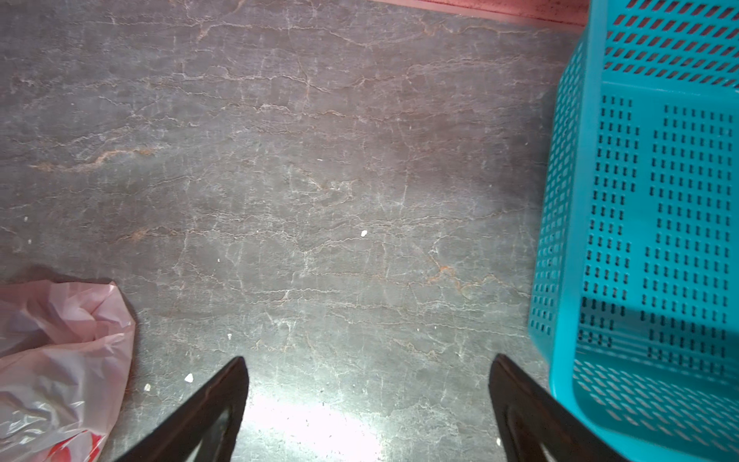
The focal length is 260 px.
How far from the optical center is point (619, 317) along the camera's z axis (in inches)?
10.11

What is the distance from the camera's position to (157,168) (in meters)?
0.323

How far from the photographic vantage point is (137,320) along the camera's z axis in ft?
0.973

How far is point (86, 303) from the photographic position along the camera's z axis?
291 mm

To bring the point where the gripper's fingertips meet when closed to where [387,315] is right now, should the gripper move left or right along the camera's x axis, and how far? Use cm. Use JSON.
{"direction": "right", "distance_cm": 2.5}

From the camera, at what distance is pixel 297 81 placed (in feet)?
1.073

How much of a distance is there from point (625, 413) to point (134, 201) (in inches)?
19.94

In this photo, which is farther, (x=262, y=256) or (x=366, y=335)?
(x=262, y=256)

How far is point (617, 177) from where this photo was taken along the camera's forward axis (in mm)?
276

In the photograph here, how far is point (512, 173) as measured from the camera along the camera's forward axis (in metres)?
0.289

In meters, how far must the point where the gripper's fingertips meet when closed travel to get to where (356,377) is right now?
0.201

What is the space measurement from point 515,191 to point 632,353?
18.3 centimetres

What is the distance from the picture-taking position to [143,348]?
0.291 meters

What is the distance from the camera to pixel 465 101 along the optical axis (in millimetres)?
306

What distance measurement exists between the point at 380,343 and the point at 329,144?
0.220m

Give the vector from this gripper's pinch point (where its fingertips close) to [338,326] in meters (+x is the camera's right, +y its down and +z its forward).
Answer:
(-0.028, 0.053, 0.184)

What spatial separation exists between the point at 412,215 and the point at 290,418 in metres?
0.239

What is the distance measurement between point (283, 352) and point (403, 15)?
0.407 m

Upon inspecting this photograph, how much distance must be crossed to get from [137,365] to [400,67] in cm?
44.6

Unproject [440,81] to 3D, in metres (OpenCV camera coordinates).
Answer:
(0.091, -0.162, 0.312)

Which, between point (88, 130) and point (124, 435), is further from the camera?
point (88, 130)

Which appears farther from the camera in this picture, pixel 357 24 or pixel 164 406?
pixel 357 24

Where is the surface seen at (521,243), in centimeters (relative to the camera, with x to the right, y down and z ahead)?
(16.8, 1.9, 27.7)

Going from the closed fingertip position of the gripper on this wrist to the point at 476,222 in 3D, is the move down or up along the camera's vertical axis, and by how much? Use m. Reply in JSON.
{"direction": "up", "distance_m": 0.053}

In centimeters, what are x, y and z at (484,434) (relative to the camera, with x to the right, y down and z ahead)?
(11.7, 19.3, 25.3)
